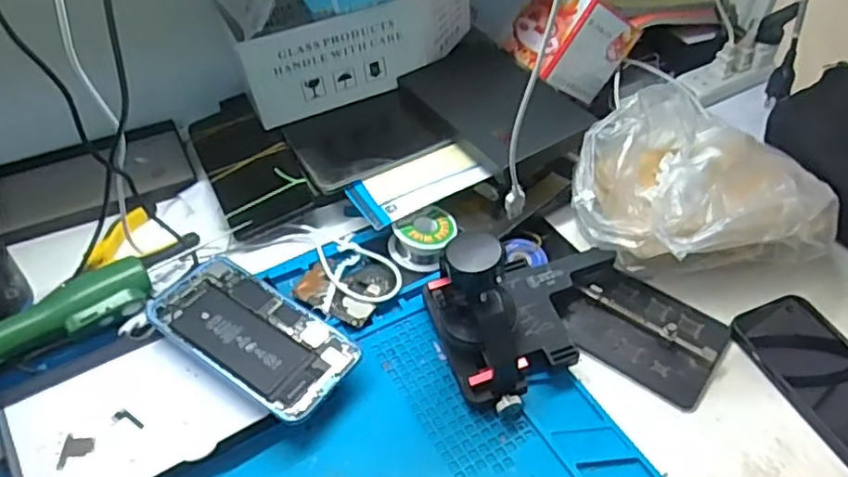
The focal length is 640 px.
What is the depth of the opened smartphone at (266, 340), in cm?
45.2
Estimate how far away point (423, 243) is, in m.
0.521
